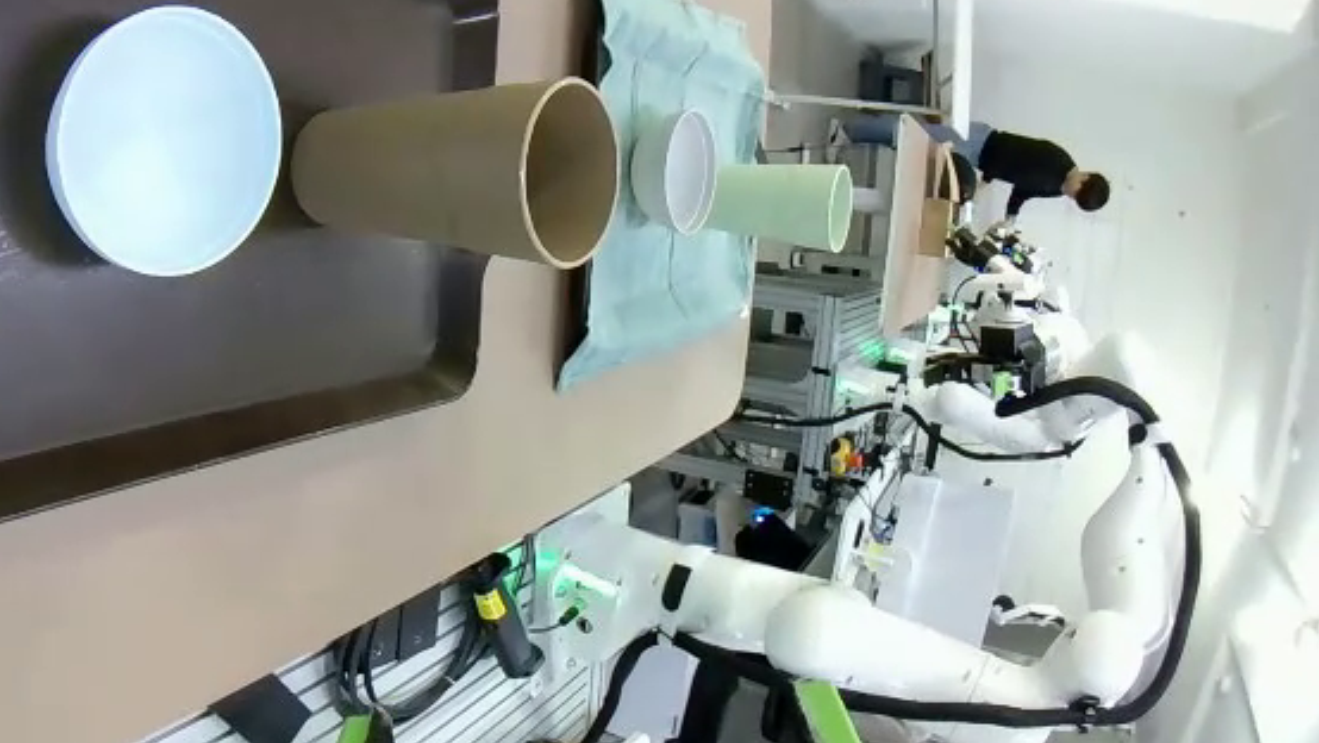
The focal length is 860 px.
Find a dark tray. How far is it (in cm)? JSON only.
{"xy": [36, 375], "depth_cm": 33.9}
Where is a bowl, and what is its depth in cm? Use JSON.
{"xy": [165, 132], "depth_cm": 33.3}
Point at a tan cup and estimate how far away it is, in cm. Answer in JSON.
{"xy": [503, 172], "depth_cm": 35.4}
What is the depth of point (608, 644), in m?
1.087
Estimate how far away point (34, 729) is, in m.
0.360
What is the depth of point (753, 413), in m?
2.569
